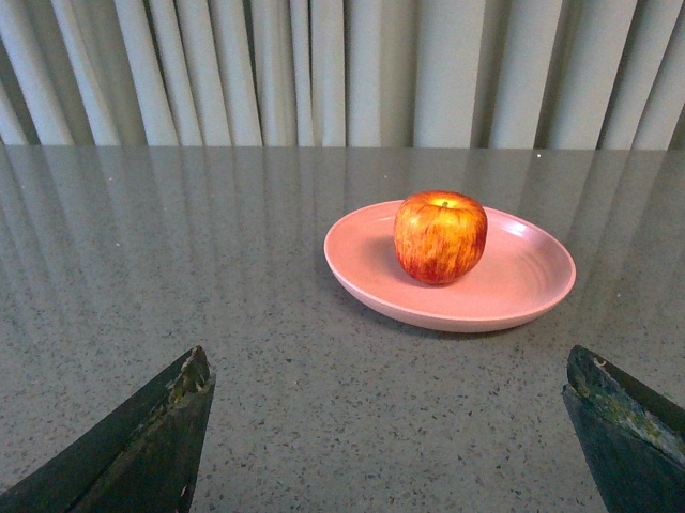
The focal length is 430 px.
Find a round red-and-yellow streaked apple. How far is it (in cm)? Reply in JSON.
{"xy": [441, 224], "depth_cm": 29.4}
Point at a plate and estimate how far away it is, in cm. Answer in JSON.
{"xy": [524, 273], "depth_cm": 34.4}
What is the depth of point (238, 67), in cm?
65.0
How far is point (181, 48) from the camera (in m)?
0.631
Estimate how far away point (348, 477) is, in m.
0.195
